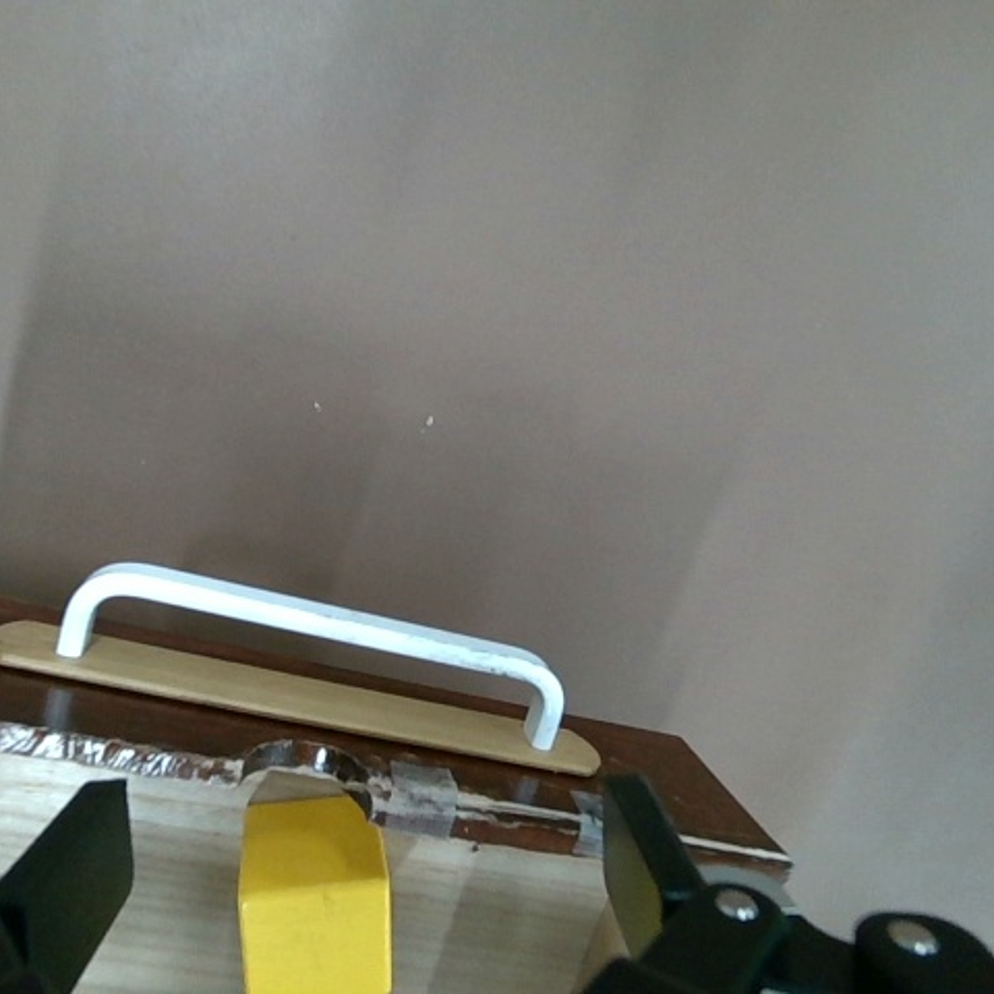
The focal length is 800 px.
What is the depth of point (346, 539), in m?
0.400
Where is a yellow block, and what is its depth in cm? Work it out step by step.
Pixel: (313, 889)
Edges: (239, 894), (388, 894)
Apparent span = 388 − 239 = 149 px
Physical span ≈ 4.8 cm
Distance = focal length × physical span ÷ apparent span = 800 × 4.8 ÷ 149 = 25.8 cm
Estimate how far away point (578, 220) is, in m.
0.370
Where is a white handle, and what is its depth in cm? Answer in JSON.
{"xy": [141, 580], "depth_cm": 24.0}
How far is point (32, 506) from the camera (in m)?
0.373
